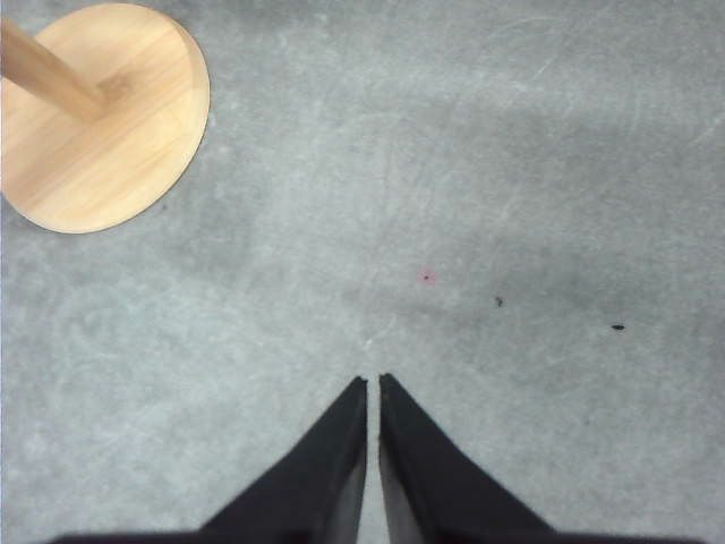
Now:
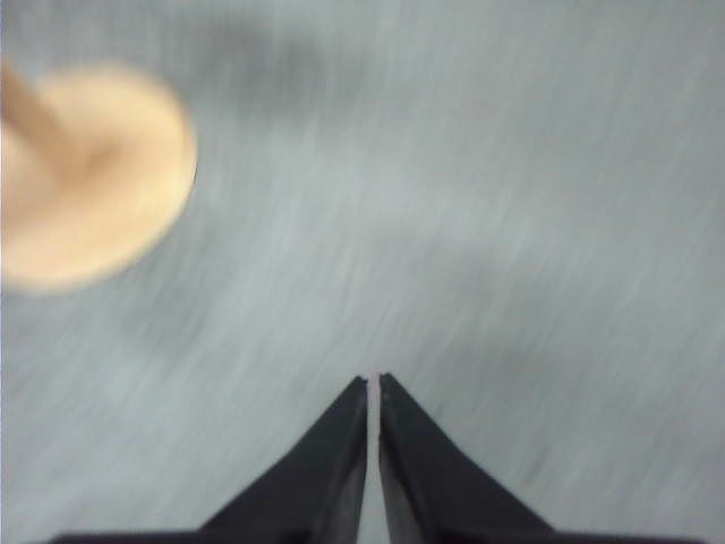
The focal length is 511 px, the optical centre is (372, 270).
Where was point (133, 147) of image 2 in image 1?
[143, 81]
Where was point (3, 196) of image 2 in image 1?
[33, 153]
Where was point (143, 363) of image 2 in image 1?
[194, 294]
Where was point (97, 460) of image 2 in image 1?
[169, 388]
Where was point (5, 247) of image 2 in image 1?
[45, 202]
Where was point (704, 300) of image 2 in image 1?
out of view
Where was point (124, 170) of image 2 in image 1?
[139, 106]
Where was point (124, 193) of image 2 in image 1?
[143, 129]
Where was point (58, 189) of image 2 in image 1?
[81, 137]
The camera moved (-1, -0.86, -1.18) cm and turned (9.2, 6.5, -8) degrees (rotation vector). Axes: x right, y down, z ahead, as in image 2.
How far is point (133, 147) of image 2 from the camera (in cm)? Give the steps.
Same point in image 1: (143, 81)
Lens distortion: small
Without the rotation = (143, 81) rotated by (-9.2, -6.5, 8) degrees = (107, 128)
Parallax in x = 107 - 133 = -26 px
Pixels from centre = 107 - 372 = -265 px
Depth = (focal length * move right - pixels from centre * move ahead) / parallax = (511 * (-1) - (-265) * (-1.18)) / (-26) = (-511 - 312.7) / (-26) = -823.7 / (-26) = 31.7 cm
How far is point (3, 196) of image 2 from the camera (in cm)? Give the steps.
Same point in image 1: (33, 153)
Lens distortion: small
Without the rotation = (33, 153) rotated by (-9.2, -6.5, 8) degrees = (-29, 179)
Parallax in x = -29 - 3 = -32 px
Pixels from centre = -29 - 372 = -401 px
Depth = (focal length * move right - pixels from centre * move ahead) / parallax = (511 * (-1) - (-401) * (-1.18)) / (-32) = (-511 - 473.18) / (-32) = -984.18 / (-32) = 30.8 cm
